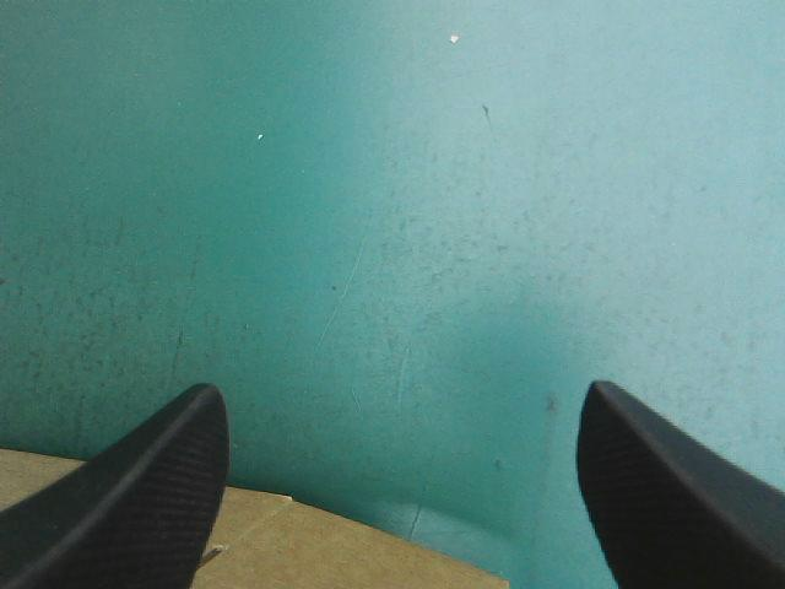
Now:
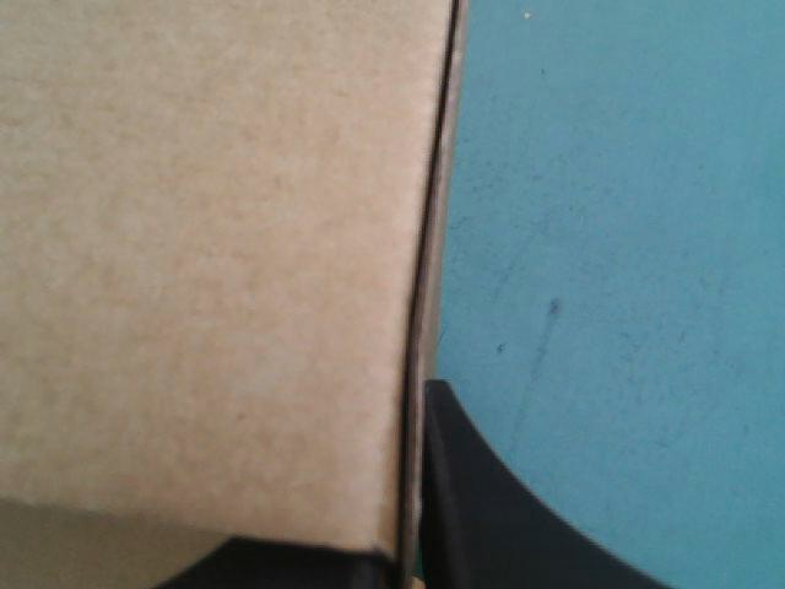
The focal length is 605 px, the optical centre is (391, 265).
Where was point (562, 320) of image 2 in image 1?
[562, 417]
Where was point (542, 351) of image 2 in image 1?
[546, 458]
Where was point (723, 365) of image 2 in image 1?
[768, 437]
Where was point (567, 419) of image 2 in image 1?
[588, 532]
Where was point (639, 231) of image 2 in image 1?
[638, 288]
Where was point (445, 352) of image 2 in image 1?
[438, 478]
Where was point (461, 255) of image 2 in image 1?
[433, 362]
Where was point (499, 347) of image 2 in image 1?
[496, 462]
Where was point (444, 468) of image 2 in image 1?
on the gripper
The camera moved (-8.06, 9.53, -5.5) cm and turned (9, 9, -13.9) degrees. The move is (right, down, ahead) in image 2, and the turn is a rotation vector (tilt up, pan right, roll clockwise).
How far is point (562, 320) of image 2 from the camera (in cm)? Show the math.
Same point in image 1: (562, 417)
Lens distortion: small
With the camera's turn undone = (562, 417) rotated by (-9, -9, 13.9) degrees = (417, 544)
Disparity in y = 544 - 320 = 224 px
Pixels from centre = 544 - 265 = 279 px
Depth = (focal length * move down - pixels from centre * move ahead) / disparity = (605 * 9.53 - 279 * (-5.5)) / 224 = (5765.65 - (-1534.5)) / 224 = 7300.15 / 224 = 32.6 cm
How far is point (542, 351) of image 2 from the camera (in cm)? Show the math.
Same point in image 1: (546, 458)
Lens distortion: small
With the camera's turn undone = (546, 458) rotated by (-9, -9, 13.9) degrees = (391, 585)
Disparity in y = 585 - 351 = 234 px
Pixels from centre = 585 - 265 = 320 px
Depth = (focal length * move down - pixels from centre * move ahead) / disparity = (605 * 9.53 - 320 * (-5.5)) / 234 = (5765.65 - (-1760)) / 234 = 7525.65 / 234 = 32.2 cm
